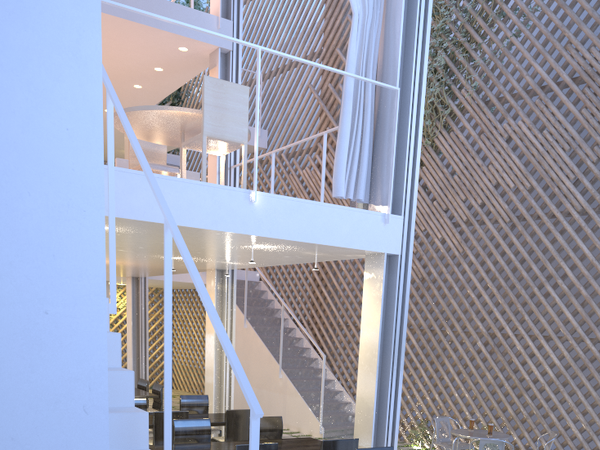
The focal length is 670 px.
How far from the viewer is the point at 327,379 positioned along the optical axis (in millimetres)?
5993

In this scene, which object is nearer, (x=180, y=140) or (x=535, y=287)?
(x=180, y=140)

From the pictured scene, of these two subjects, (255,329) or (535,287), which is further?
(255,329)

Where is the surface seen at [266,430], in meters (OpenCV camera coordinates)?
(-0.18, 1.02, 3.40)

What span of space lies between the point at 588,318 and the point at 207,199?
104 inches

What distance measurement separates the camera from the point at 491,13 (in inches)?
205

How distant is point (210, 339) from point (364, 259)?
5.69 feet

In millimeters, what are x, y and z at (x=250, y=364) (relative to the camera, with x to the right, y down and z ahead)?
(-460, 1214, 6150)

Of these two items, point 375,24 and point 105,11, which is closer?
point 375,24

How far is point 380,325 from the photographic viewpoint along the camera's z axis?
3107mm

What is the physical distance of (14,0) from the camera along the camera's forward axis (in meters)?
0.62

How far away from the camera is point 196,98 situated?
9.11 m

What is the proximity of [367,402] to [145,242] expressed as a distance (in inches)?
50.2

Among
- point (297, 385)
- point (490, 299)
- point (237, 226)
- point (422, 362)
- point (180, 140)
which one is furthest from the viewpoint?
point (297, 385)

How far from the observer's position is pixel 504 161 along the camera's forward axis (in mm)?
4955

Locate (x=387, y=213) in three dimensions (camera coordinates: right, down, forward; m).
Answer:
(0.38, -0.04, 3.17)

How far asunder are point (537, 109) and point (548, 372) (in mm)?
1665

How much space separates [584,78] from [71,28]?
14.5 feet

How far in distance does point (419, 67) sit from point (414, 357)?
2591 mm

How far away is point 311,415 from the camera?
17.6ft

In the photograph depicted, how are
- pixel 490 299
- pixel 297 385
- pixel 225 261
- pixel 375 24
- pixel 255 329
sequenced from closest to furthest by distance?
pixel 375 24 → pixel 225 261 → pixel 490 299 → pixel 297 385 → pixel 255 329

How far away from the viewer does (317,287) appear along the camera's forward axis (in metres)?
6.53

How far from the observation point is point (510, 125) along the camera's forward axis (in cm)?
504
